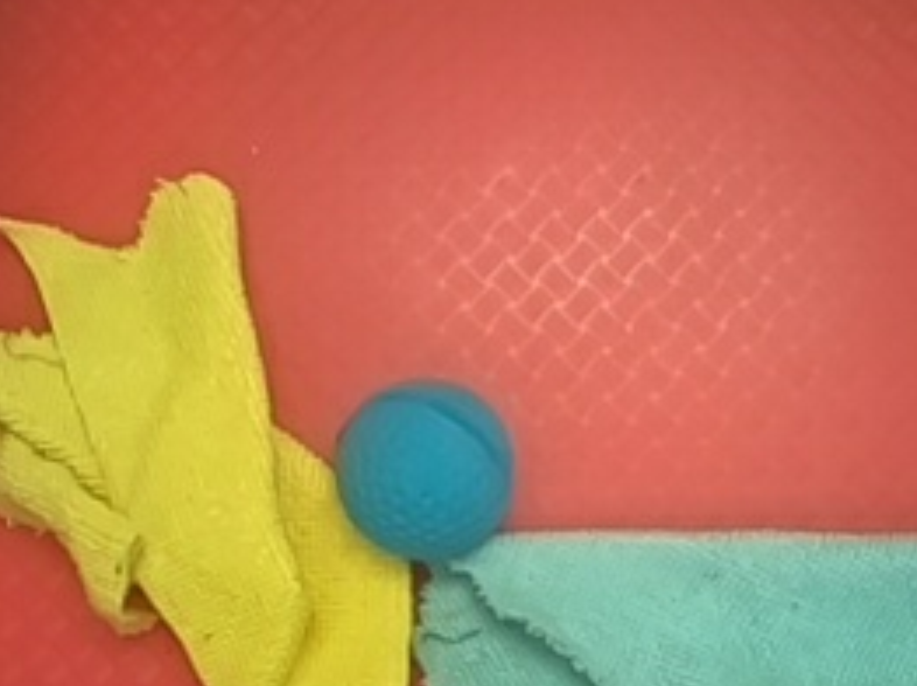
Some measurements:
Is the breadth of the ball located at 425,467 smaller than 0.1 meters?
yes

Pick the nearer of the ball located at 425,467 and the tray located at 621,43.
the ball

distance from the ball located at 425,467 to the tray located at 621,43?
approx. 0.128 meters

